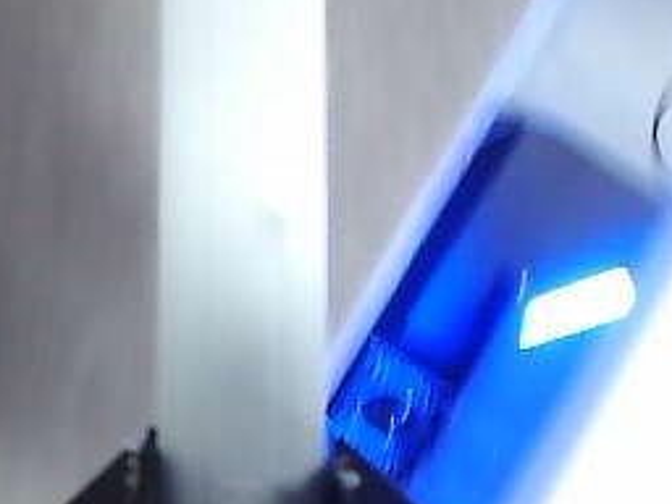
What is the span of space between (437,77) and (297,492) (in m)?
0.143

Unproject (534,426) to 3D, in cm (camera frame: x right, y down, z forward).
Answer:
(4.1, 3.7, 25.4)

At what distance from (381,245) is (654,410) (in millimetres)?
66

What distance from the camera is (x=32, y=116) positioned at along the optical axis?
0.746ft

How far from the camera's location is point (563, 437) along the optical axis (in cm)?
24.8

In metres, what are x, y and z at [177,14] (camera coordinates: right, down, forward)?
(-0.016, -0.023, 0.116)

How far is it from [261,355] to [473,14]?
0.489 feet

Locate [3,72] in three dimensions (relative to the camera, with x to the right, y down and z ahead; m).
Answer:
(-0.064, -0.035, 0.227)

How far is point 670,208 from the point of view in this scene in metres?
0.264

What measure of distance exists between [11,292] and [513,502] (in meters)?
0.109

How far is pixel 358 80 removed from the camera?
24.2 centimetres

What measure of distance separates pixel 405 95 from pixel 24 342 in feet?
0.297

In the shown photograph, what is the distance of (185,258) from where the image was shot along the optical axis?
11.6 cm

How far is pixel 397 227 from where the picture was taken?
9.48 inches

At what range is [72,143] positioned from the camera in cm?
22.9

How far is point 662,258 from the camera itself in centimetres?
25.8

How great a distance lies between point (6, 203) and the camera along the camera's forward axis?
0.225m
